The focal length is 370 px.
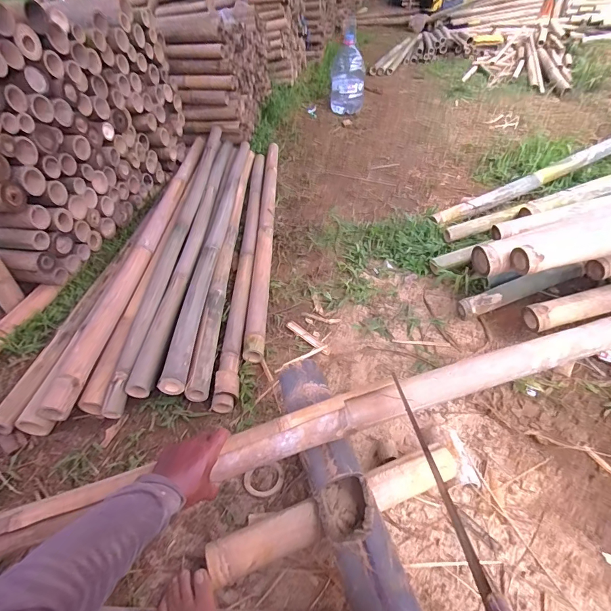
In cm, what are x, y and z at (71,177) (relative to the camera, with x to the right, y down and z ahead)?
(-82.2, -45.0, 129.2)

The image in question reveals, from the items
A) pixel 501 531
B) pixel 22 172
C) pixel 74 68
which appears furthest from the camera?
pixel 74 68

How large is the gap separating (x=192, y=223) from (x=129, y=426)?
822 mm

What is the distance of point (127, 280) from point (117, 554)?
0.950 metres

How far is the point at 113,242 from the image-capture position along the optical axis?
150.5cm

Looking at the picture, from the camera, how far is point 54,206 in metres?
1.223

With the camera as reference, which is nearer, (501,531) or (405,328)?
(501,531)

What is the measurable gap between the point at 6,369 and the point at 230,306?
2.109 ft

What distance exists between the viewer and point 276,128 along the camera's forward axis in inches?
105.74

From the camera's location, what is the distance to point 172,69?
6.392 feet

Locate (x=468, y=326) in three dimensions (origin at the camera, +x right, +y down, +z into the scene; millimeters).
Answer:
(504, 66, 1134)

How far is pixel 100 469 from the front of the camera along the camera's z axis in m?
0.810

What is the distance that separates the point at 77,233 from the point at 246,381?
34.76 inches

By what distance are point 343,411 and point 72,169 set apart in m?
1.290

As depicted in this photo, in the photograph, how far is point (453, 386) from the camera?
2.173ft

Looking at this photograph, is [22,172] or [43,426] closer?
[43,426]

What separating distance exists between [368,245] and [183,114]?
142.0cm

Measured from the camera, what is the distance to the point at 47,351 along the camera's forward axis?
39.92 inches

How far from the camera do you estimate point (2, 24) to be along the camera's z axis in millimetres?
1053

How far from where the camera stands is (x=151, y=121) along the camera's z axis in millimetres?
1790

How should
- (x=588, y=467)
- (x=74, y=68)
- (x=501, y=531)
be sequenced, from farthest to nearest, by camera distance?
(x=74, y=68), (x=588, y=467), (x=501, y=531)

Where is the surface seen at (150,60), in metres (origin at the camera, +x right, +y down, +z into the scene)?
(-0.748, -1.179, 1.768)

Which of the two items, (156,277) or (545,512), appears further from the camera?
(156,277)
